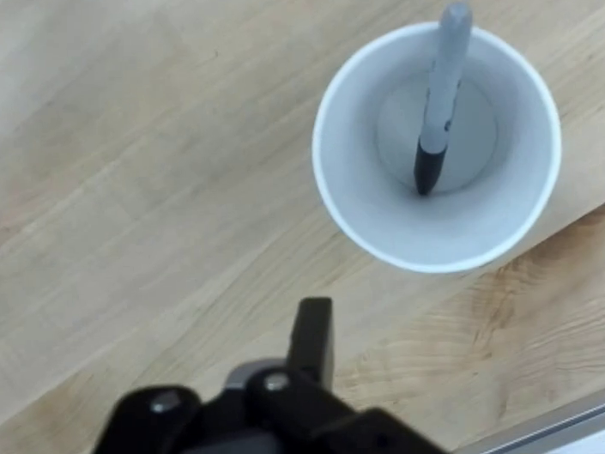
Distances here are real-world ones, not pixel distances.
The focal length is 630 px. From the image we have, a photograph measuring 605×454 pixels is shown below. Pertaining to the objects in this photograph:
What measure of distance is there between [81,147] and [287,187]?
114mm

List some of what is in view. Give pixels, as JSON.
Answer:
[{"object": "marker", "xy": [444, 93]}]

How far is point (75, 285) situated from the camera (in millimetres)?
382

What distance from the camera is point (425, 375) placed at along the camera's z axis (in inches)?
13.86

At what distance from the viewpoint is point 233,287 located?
1.191 ft

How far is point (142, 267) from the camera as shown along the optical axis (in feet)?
1.218

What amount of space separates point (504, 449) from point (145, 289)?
22.6 centimetres

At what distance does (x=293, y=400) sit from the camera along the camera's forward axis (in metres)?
0.109

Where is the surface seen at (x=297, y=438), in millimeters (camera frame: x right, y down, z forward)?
(-1, 33, 98)

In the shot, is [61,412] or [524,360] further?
[61,412]

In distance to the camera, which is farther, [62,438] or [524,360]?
[62,438]

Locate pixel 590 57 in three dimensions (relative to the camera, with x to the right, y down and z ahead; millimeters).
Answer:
(142, -84, 299)

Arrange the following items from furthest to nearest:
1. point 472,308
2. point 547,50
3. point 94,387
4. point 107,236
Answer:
point 94,387 > point 107,236 > point 472,308 > point 547,50

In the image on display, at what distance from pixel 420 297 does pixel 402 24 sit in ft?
0.470

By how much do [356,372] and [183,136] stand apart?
16.2 centimetres

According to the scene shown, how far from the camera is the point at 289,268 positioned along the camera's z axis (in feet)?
1.161

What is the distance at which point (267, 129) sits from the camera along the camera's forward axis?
13.37 inches

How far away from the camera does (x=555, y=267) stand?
1.063ft
